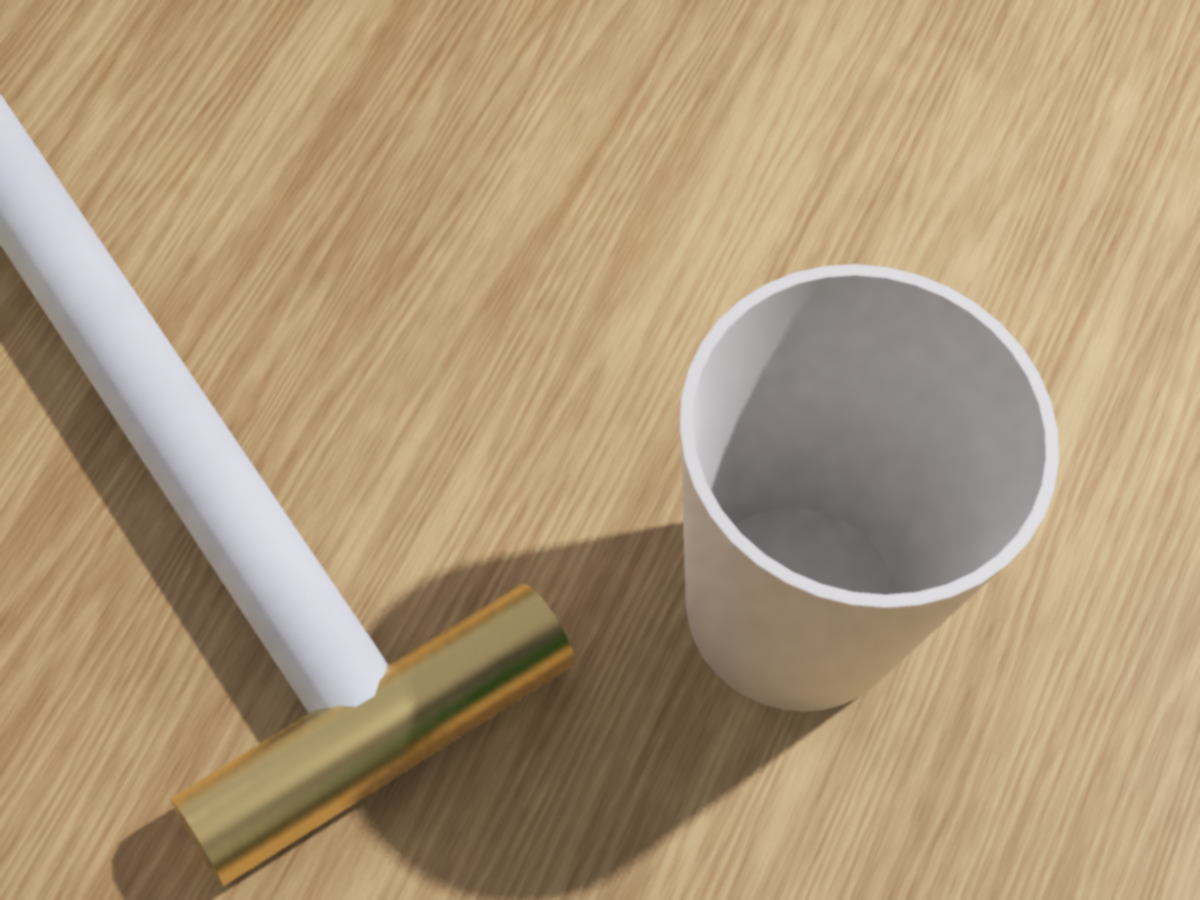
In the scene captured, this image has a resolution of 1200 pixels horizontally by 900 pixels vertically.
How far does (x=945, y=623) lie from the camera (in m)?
0.61

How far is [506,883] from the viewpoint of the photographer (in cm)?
56.6

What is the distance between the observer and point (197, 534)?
1.918ft

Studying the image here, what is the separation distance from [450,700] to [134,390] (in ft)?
0.42

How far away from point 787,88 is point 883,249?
0.215 feet

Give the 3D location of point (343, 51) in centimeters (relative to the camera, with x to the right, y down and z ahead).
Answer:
(-8.2, -12.7, 67.9)

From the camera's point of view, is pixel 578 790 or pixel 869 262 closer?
pixel 578 790

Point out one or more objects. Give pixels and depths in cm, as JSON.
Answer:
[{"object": "hammer", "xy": [262, 562], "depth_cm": 57.4}]

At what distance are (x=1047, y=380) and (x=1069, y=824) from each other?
0.14 m

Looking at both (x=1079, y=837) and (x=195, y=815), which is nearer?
(x=195, y=815)

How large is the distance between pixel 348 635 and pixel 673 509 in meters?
0.11

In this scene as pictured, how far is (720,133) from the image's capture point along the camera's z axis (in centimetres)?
67.6

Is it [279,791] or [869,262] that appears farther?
[869,262]

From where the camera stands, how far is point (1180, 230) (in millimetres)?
672

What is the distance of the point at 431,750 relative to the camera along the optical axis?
0.56m

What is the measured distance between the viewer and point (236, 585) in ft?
1.89

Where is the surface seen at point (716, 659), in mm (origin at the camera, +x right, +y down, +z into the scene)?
(32, 58, 584)

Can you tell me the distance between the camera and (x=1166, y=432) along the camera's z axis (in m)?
0.64
